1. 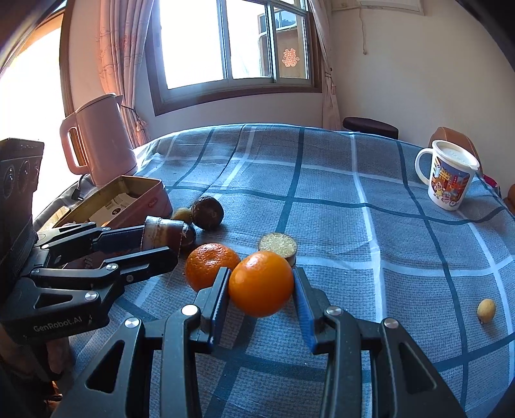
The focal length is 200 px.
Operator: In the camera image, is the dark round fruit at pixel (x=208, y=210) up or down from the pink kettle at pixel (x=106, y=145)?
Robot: down
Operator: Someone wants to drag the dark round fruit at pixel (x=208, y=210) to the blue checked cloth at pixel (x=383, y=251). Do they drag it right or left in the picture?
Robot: right
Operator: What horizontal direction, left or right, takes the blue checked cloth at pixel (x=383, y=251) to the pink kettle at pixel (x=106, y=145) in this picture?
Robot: left
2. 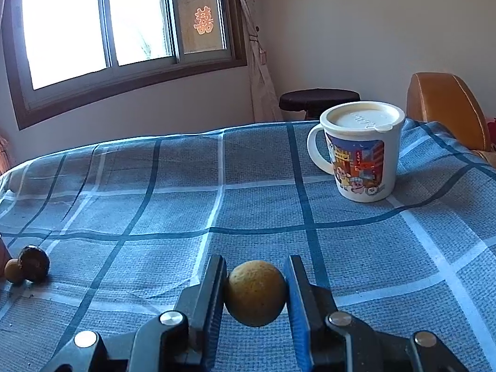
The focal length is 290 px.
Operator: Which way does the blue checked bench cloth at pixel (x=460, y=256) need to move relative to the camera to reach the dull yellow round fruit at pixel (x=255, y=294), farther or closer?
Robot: closer
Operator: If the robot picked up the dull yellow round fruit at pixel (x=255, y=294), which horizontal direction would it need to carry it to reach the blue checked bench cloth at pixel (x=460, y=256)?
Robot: right
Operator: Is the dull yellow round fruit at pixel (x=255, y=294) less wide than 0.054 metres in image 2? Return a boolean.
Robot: true
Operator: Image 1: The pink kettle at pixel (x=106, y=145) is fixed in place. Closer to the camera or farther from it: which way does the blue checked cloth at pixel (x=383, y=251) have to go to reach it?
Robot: farther
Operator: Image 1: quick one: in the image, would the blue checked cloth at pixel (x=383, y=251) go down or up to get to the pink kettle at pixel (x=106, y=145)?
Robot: up
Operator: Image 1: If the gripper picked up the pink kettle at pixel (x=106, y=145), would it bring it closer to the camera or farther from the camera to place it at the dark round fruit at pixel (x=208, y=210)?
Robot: closer
